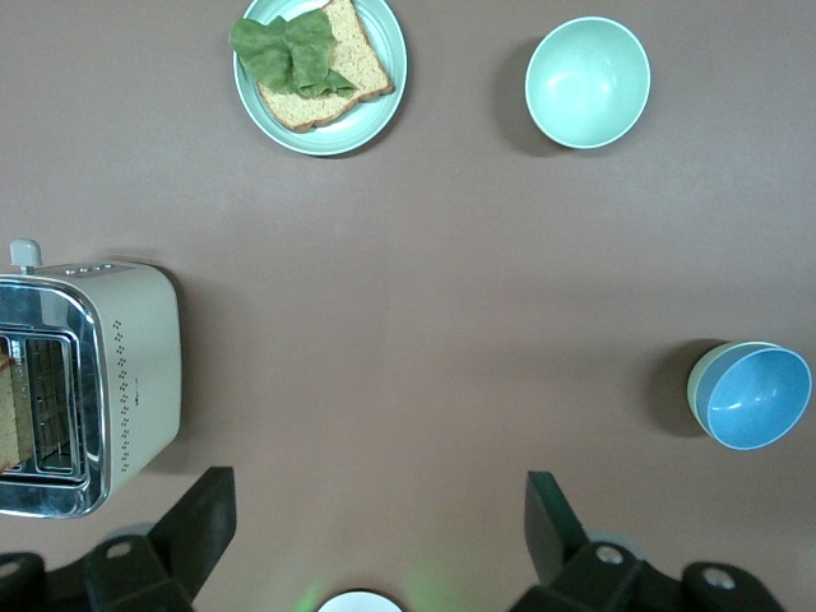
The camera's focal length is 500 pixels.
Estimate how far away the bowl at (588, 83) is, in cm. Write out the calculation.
Real size ~ 13.3 cm
Edges: (525, 82), (649, 82)
Apparent size = 649 - 525 = 124 px
Depth = focal length * real size / apparent size = 500 * 13.3 / 124 = 53.6 cm
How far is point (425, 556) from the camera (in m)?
0.70
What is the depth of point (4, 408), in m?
0.47
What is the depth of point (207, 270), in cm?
63.2
